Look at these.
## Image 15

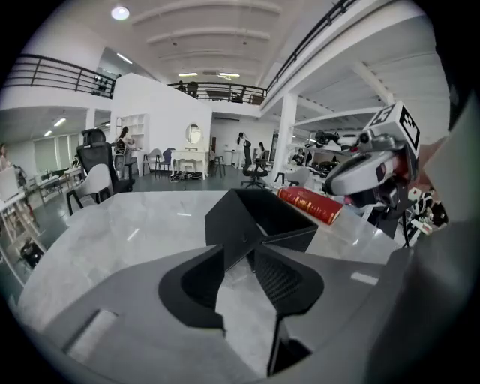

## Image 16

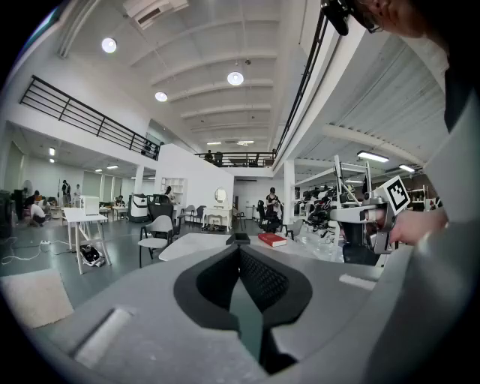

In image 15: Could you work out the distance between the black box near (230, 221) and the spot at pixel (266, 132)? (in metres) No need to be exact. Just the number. 5.7
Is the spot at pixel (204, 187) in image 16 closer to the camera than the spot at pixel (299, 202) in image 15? no
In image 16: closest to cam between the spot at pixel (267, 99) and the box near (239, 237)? box near (239, 237)
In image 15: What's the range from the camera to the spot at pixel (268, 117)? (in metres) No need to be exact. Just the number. 4.3
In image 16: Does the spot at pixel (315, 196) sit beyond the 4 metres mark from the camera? no
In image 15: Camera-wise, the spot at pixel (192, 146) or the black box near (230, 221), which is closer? black box near (230, 221)
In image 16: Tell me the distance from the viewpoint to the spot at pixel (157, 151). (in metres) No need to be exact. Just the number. 5.2
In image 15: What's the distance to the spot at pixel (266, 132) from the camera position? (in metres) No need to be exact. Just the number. 5.1
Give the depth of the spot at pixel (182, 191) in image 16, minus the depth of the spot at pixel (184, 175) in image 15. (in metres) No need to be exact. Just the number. 1.6
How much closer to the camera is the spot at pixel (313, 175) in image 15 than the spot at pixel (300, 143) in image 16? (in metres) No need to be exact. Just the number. 0.7
